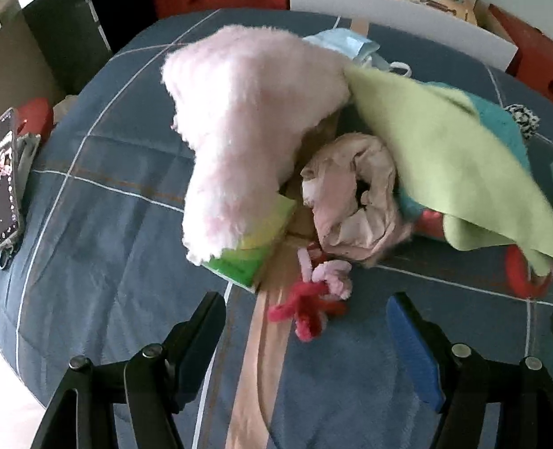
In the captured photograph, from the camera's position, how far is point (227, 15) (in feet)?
1.082

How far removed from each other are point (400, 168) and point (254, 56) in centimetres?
9.1

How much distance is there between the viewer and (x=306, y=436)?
130 millimetres

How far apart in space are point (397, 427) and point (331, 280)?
0.109 m

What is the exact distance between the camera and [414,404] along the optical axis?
13.0 centimetres

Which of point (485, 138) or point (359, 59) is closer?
point (485, 138)

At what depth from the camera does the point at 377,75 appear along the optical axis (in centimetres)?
12.3

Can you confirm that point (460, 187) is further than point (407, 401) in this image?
No

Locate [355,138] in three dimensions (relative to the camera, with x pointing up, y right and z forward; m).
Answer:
(0.050, 0.045, 0.149)

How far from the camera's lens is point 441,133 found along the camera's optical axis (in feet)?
0.336

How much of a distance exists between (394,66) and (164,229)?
0.265m

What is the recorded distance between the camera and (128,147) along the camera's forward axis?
0.223 meters

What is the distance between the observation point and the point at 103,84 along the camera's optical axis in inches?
10.79

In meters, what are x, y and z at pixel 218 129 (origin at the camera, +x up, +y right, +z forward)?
(0.037, -0.023, 0.102)

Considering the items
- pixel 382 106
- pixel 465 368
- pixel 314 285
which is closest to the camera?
pixel 465 368

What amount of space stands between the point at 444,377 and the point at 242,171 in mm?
101

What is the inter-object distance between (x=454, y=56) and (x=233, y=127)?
375 millimetres

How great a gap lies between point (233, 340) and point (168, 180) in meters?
0.133

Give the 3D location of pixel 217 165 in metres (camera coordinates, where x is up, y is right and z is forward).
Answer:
(0.023, -0.023, 0.106)

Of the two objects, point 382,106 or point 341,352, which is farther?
point 341,352

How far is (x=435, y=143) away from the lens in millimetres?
105

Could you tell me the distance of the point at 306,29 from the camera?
0.961ft

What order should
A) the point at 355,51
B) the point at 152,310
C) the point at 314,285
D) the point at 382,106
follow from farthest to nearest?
the point at 355,51 → the point at 152,310 → the point at 314,285 → the point at 382,106
